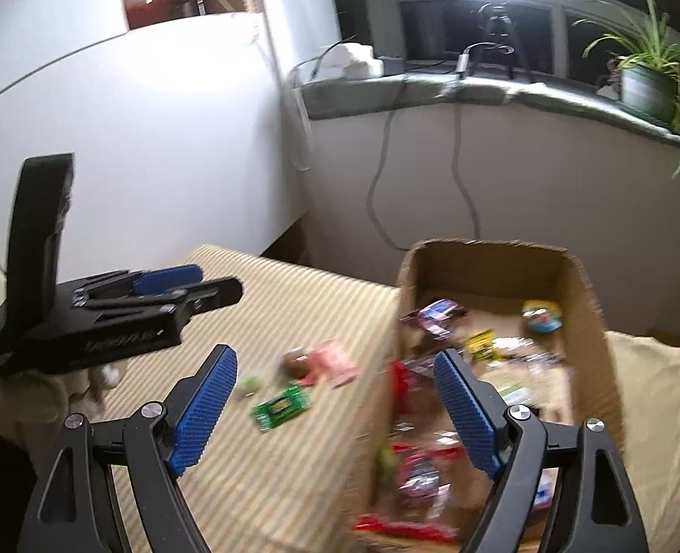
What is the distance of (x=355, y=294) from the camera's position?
12.87 inches

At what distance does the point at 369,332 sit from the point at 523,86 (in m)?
0.461

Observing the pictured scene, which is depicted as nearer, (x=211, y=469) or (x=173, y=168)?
(x=211, y=469)

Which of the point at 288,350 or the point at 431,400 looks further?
the point at 288,350

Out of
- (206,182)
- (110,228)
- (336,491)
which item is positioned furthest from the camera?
(206,182)

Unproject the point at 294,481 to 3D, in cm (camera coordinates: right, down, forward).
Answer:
(-3.4, 15.7, 18.6)

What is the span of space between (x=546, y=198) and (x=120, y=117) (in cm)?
71.0

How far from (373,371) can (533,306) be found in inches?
6.51

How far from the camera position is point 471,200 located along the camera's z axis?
0.512 meters

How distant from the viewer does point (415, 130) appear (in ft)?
1.565

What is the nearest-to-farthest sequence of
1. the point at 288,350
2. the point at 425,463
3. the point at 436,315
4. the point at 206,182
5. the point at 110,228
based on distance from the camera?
the point at 425,463 < the point at 436,315 < the point at 288,350 < the point at 110,228 < the point at 206,182

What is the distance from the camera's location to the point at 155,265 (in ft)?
1.396

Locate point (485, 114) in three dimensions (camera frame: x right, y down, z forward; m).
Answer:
(0.243, -0.267, 0.399)

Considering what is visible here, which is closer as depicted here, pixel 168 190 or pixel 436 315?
pixel 436 315

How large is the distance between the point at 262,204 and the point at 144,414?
1.948 ft

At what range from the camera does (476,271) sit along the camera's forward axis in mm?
280

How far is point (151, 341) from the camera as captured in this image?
11.3cm

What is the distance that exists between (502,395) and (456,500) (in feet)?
0.264

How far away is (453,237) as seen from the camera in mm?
582

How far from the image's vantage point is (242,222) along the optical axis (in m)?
0.577

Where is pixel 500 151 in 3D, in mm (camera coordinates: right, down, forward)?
(278, -214, 425)

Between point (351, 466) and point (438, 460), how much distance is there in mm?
70

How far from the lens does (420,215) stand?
0.580 m
